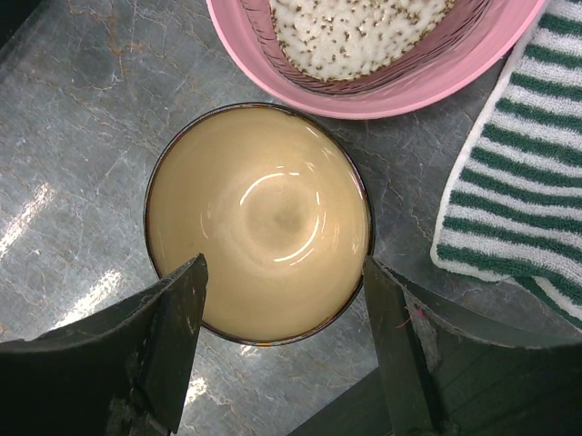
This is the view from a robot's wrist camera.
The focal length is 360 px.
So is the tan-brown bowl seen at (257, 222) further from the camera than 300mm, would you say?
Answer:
No.
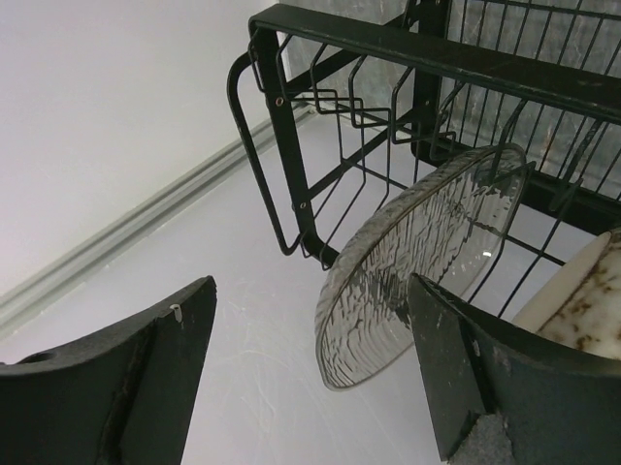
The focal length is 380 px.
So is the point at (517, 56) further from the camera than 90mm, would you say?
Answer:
Yes.
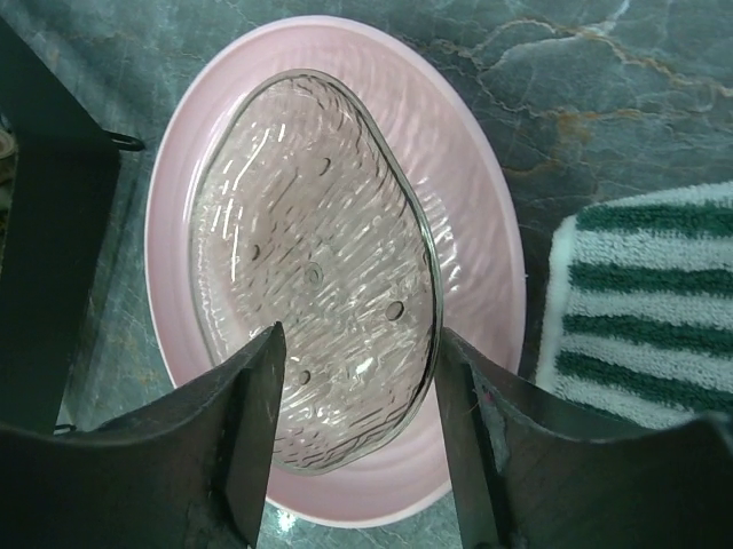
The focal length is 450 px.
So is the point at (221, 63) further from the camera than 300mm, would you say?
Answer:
No.
